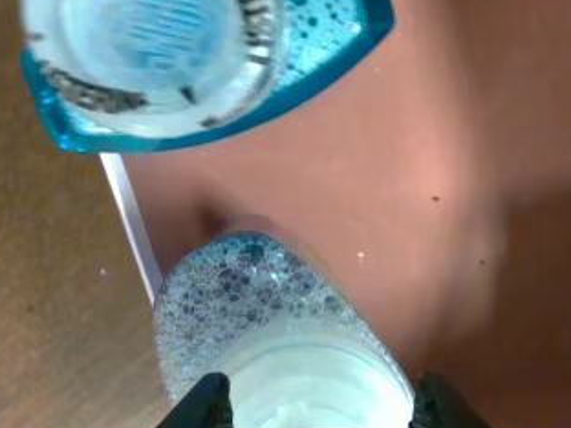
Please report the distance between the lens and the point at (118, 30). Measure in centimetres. It's roughly 7.4 centimetres from the lens.
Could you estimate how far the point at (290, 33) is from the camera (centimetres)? Looks like 11.2 centimetres.
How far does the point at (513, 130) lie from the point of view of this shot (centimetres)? Approximately 24.5 centimetres.
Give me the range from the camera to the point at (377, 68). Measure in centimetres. That's 24.4 centimetres.
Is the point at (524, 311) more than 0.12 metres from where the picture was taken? Yes
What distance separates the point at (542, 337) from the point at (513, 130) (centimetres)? About 9.3 centimetres apart.
